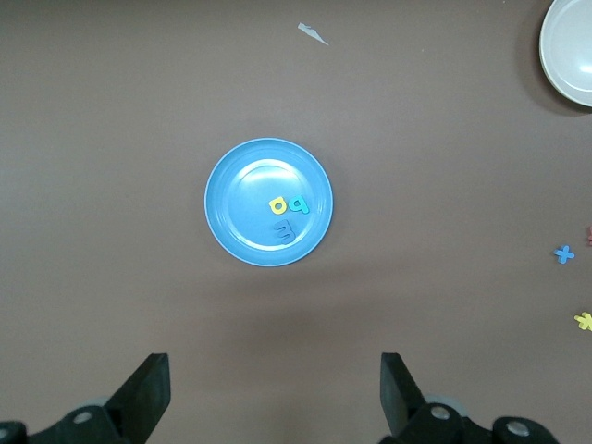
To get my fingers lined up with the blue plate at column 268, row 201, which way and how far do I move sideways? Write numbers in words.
left: four centimetres
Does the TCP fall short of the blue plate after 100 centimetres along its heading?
no
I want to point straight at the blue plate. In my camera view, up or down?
up
